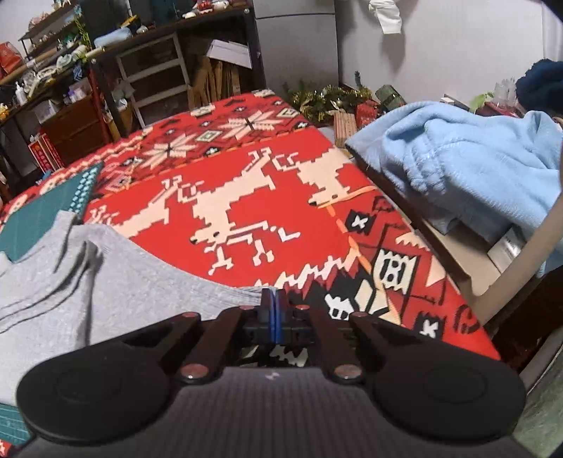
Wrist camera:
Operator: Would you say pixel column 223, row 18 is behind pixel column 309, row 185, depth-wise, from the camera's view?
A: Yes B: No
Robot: A
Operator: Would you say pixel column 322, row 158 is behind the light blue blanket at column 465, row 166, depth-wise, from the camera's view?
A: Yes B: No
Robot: A
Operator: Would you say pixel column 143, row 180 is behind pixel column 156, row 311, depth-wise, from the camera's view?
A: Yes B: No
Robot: A
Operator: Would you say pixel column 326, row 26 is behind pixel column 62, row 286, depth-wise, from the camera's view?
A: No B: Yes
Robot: B
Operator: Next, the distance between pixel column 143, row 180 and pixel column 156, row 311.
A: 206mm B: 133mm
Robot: A
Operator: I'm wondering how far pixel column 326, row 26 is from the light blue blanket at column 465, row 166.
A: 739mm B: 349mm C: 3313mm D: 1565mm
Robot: D
